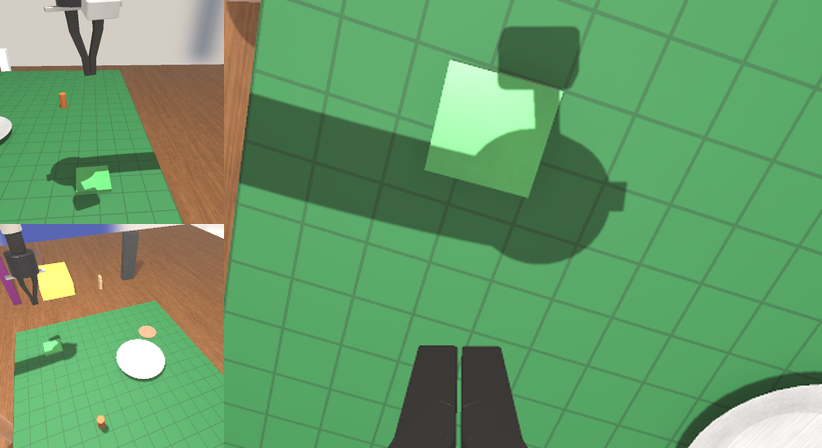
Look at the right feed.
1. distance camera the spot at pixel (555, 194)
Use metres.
From the lens, the spot at pixel (555, 194) is about 0.370 m away.
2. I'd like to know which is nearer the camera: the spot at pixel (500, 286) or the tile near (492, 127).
Of the spot at pixel (500, 286) and the tile near (492, 127), nearest the camera position is the tile near (492, 127).
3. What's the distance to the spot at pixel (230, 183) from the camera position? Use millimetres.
Looking through the camera, the spot at pixel (230, 183) is about 1314 mm away.
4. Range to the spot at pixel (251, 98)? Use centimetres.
The spot at pixel (251, 98) is at a depth of 33.3 cm.
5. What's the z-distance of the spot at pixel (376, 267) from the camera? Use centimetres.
Looking through the camera, the spot at pixel (376, 267) is about 38.7 cm away.
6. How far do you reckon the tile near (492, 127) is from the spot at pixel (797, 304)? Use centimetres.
The estimated distance from the spot at pixel (797, 304) to the tile near (492, 127) is 27.2 cm.
